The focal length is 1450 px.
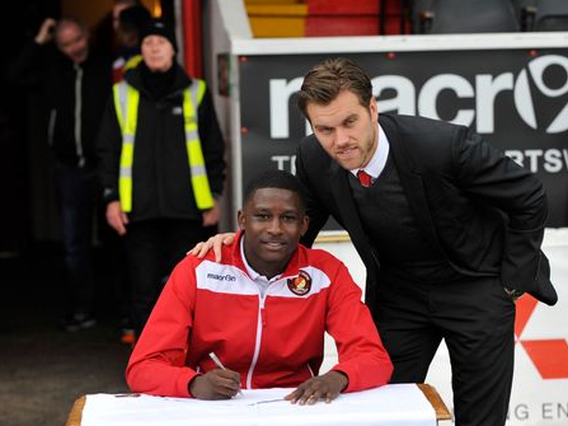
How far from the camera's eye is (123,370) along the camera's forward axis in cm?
813

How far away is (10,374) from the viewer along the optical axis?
8195 millimetres

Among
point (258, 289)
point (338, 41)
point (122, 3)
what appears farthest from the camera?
point (122, 3)

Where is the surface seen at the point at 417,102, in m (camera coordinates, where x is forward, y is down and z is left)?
(7.41, -0.57, -0.68)

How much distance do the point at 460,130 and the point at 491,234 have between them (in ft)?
1.23

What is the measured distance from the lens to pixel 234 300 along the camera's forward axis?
4.28 meters

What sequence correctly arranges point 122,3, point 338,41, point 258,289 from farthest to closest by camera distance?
point 122,3 > point 338,41 > point 258,289

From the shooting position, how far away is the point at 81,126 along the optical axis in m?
9.04

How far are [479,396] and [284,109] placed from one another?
9.98 ft

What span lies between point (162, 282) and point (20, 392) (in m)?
0.97

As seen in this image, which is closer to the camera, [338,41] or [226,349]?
[226,349]

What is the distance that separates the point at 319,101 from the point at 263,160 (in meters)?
3.36

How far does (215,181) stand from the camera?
296 inches

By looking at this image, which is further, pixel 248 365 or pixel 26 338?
pixel 26 338

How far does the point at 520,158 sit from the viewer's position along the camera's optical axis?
760cm

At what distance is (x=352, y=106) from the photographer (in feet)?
13.1

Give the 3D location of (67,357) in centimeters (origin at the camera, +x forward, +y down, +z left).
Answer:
(856, 86, 128)

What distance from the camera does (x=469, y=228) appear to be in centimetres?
442

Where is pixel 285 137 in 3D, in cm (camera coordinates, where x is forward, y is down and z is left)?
(732, -38, -1)

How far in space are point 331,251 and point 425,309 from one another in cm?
168

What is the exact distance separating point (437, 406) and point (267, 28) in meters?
5.88

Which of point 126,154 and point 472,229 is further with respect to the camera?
point 126,154

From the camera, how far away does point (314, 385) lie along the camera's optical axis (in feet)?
12.8
